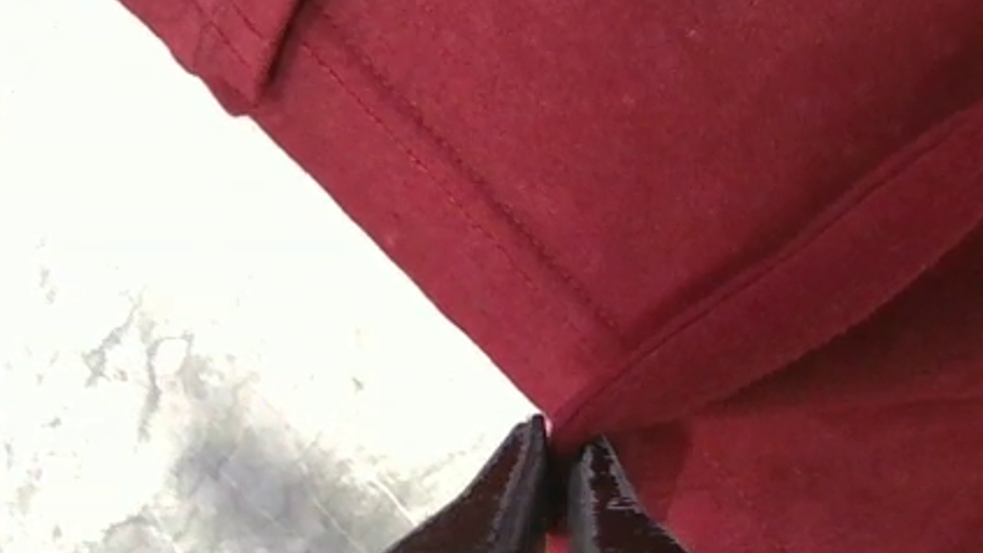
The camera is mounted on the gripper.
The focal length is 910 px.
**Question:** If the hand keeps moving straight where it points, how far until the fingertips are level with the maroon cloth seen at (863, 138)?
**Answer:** 0.037 metres

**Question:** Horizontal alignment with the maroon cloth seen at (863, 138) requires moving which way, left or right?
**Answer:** right

